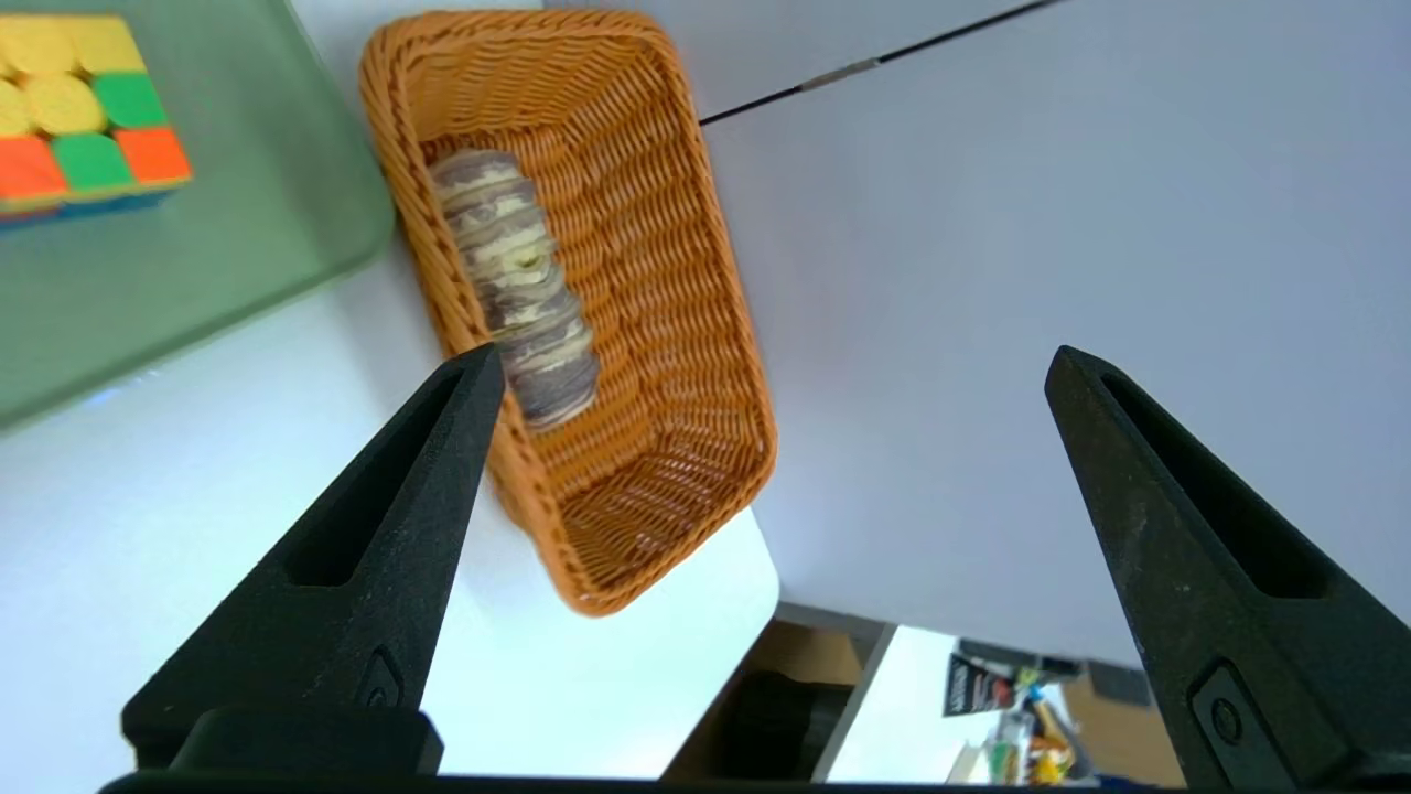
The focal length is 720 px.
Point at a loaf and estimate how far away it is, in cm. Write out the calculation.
Position in the image: (517, 287)
Endpoints: (467, 149), (573, 418)
Apparent size = √((573 − 467)² + (418 − 149)²) = 289 px
Actual size ≈ 15.0 cm
Depth = focal length × actual size ÷ apparent size = 720 × 15.0 ÷ 289 = 37.4 cm
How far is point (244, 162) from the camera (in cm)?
31.9
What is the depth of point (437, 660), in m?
0.387
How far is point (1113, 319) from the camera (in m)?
0.349
